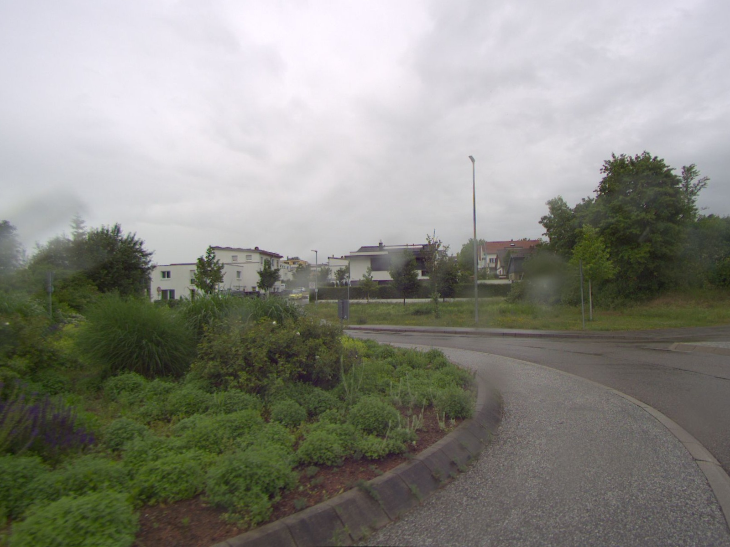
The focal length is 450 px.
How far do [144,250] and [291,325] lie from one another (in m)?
37.4

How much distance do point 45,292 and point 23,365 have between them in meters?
29.6

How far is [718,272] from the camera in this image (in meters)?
29.0

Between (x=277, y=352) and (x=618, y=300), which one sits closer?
(x=277, y=352)

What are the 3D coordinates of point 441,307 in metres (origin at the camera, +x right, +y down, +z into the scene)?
(5.80, 2.51, 34.09)

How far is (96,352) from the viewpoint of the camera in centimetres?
599

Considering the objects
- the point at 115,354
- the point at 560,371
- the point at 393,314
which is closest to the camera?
the point at 115,354

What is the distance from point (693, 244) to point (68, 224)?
47282 mm

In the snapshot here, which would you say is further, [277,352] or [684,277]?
[684,277]

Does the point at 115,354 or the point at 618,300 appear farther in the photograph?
the point at 618,300

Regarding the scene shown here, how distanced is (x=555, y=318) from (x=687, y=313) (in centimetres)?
799

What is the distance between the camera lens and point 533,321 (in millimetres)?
21053

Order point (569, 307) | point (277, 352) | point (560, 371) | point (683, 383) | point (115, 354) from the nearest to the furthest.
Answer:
point (277, 352) → point (115, 354) → point (683, 383) → point (560, 371) → point (569, 307)

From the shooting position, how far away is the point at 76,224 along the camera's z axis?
35.9 meters

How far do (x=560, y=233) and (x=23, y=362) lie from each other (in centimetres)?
4741

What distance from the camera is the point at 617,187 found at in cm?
3160

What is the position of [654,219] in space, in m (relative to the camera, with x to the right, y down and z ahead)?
(19.72, -3.57, 30.62)

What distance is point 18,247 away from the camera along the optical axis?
3773 centimetres

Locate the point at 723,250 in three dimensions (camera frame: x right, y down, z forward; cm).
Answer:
(2435, -146, 3044)

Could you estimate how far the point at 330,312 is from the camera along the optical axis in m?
37.6

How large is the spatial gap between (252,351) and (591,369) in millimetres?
6949

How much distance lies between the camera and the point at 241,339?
5.58 meters

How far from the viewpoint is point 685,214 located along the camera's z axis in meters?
36.8
